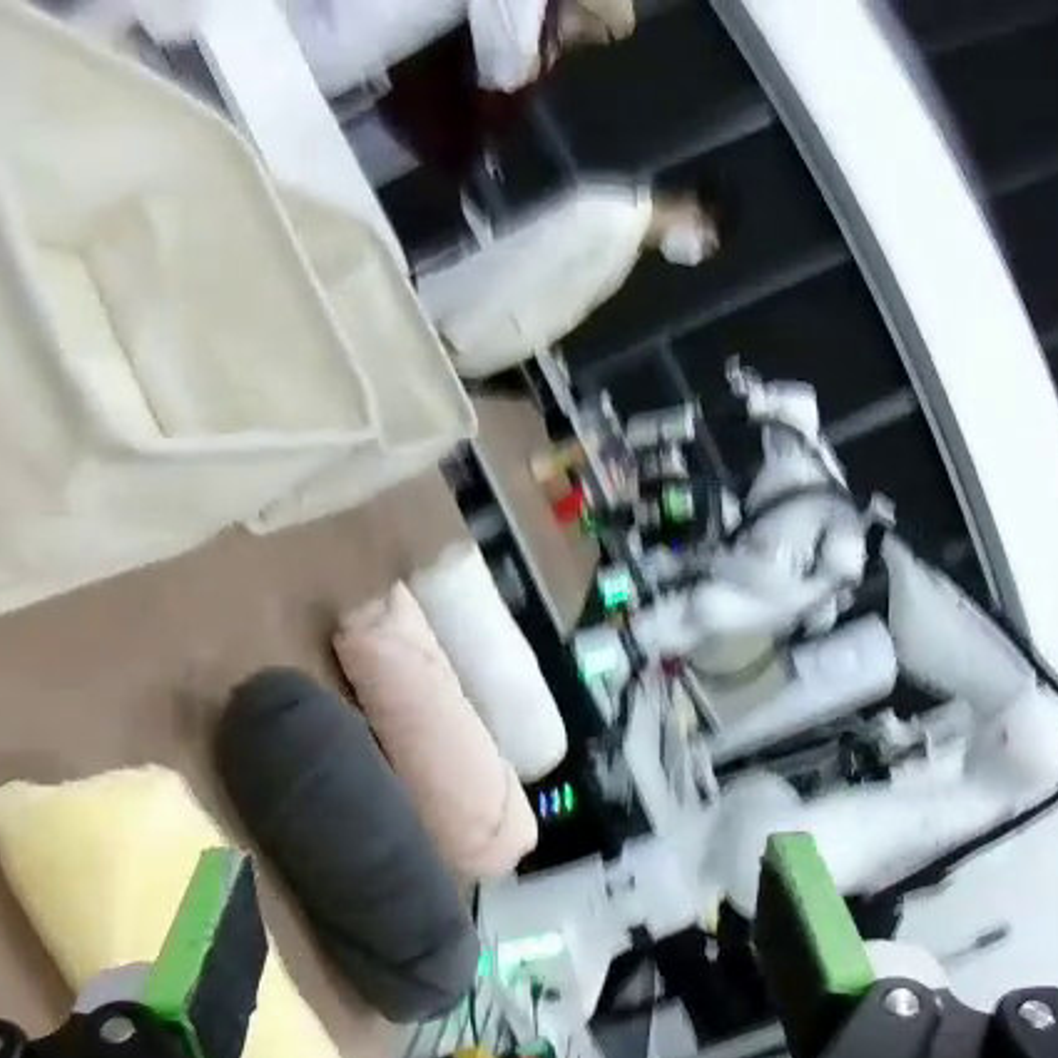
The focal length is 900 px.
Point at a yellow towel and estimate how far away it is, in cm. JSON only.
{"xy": [95, 852], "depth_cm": 27.6}
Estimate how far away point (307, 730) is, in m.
0.440
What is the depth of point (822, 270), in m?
3.966
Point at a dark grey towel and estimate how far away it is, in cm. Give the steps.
Location: (324, 807)
Edges: (285, 880), (412, 806)
Size in the image = sqrt((412 - 285)^2 + (880 - 806)^2) = 147 px
Physical size ≈ 7.9 cm
Distance from the camera = focal length * physical size / size in the image = 900 * 7.9 / 147 = 48.4 cm
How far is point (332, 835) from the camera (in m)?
0.445
